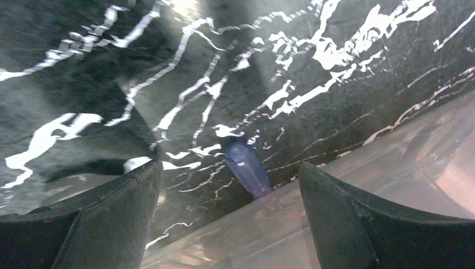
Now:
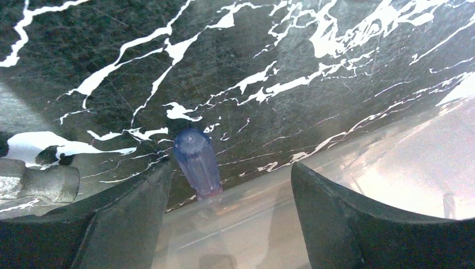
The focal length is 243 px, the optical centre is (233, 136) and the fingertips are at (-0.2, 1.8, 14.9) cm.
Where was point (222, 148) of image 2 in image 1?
[267, 155]
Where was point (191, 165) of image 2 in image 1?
[242, 172]
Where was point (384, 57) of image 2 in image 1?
[398, 52]
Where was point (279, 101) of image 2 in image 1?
[305, 109]
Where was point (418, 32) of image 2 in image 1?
[426, 23]
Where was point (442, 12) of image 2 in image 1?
[443, 1]
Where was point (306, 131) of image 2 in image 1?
[343, 131]
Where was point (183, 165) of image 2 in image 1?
[236, 173]
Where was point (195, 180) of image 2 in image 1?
[248, 184]
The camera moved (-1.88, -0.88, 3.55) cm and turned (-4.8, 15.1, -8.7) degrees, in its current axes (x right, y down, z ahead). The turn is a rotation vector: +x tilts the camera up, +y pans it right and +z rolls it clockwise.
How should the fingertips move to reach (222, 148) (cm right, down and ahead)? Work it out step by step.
In image 1: (267, 155)
Lens distortion: small
Corrected for the turn = (267, 155) rotated by (4.8, -15.1, 8.7) degrees = (201, 135)
Disparity in x = 201 - 222 = -21 px
Pixels from centre = 201 - 233 = -32 px
Depth = (focal length × move right - pixels from centre × move ahead) / disparity = (243 × (-1.88) - (-32) × 3.55) / (-21) = (-456.84 - (-113.6)) / (-21) = -343.24 / (-21) = 16.3 cm
Right of the camera = (x - centre x) × depth / focal length = (222 - 233) × 16.3 / 243 = -0.7 cm
Down from the camera = (y - centre y) × depth / focal length = (148 - 136) × 16.3 / 243 = 0.8 cm
Offset = (right, down, depth) - fingertips = (-0.7, 0.8, 16.3) - (-0.2, 1.8, 14.9) = (-0.5, -1.0, 1.4) cm
Is that point where the fingertips would close? no
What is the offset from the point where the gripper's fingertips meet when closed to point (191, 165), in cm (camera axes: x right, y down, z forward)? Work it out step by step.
In image 1: (242, 172)
Lens distortion: small
Corrected for the turn = (242, 172) rotated by (4.8, -15.1, 8.7) degrees = (173, 148)
Disparity in x = 173 - 191 = -18 px
Pixels from centre = 173 - 233 = -60 px
Depth = (focal length × move right - pixels from centre × move ahead) / disparity = (243 × (-1.88) - (-60) × 3.55) / (-18) = (-456.84 - (-213)) / (-18) = -243.84 / (-18) = 13.5 cm
Right of the camera = (x - centre x) × depth / focal length = (191 - 233) × 13.5 / 243 = -2.3 cm
Down from the camera = (y - centre y) × depth / focal length = (165 - 136) × 13.5 / 243 = 1.6 cm
Offset = (right, down, depth) - fingertips = (-2.3, 1.6, 13.5) - (-0.2, 1.8, 14.9) = (-2.1, -0.2, -1.4) cm
Is that point where the fingertips would close? maybe
